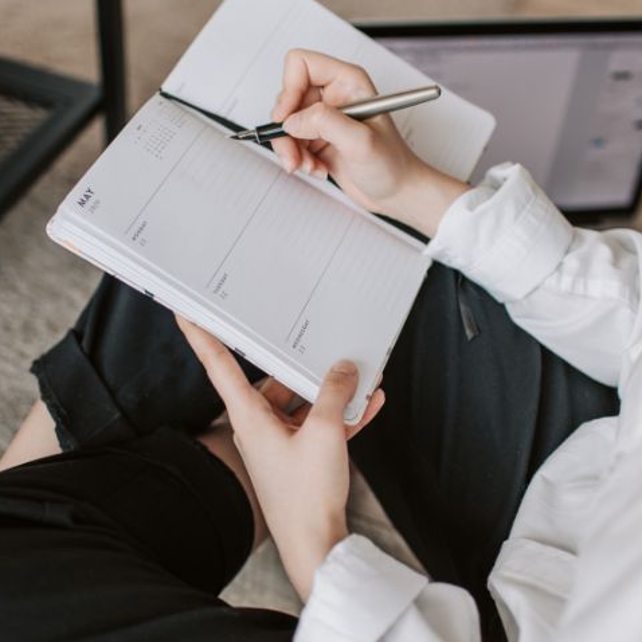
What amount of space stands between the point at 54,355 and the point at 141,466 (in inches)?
4.2

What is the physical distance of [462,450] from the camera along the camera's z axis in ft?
1.89

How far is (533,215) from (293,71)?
0.59 feet

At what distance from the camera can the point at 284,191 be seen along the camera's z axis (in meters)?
0.56

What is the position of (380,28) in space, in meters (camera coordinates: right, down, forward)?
(0.06, -0.28, 0.85)

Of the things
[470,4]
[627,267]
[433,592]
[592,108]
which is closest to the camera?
[433,592]

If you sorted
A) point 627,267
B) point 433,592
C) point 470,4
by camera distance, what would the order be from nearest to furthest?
1. point 433,592
2. point 627,267
3. point 470,4

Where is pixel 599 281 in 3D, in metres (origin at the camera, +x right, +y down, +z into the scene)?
(0.18, -0.03, 0.56)

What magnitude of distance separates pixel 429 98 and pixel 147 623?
0.34 m

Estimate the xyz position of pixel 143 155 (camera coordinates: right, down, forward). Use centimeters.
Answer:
(-11, -10, 53)

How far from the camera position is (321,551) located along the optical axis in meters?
0.47

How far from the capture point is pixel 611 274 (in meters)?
0.56

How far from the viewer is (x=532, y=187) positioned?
580 millimetres

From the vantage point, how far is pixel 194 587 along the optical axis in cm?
50

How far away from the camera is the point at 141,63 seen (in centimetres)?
122

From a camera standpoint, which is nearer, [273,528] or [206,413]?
[273,528]

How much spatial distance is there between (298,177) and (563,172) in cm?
56

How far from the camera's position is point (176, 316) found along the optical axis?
54 centimetres

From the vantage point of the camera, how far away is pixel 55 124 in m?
0.98

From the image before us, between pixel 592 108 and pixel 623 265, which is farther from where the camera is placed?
pixel 592 108

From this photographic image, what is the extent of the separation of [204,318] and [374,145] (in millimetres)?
154

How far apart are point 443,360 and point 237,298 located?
16 cm

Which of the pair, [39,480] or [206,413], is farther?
[206,413]
